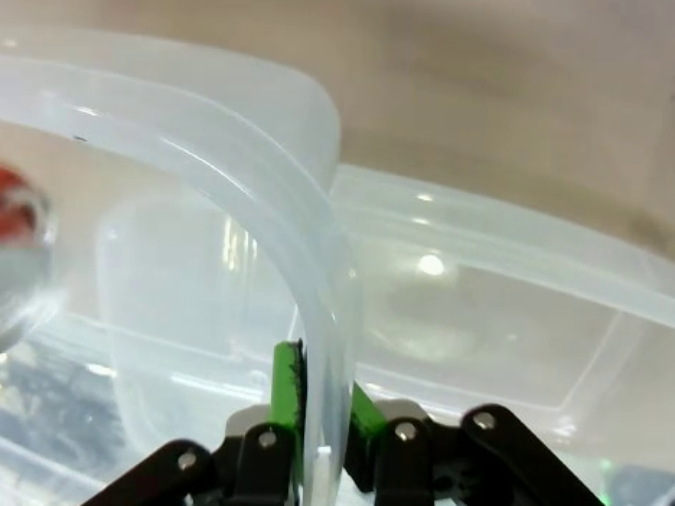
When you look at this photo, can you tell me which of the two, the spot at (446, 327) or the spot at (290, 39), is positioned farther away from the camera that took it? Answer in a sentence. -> I think the spot at (446, 327).
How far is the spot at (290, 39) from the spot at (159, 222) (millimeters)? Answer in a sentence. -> I get 142 mm.
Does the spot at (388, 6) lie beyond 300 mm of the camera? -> No
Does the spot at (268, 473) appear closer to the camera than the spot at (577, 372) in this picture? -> Yes
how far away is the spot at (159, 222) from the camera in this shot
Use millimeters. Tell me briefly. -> Looks like 314 mm.
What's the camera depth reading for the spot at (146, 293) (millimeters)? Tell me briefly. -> 343 mm or so.
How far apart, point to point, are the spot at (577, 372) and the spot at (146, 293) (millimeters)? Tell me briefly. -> Roughly 299 mm.
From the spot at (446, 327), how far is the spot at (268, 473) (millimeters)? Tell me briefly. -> Somewhere around 243 mm.
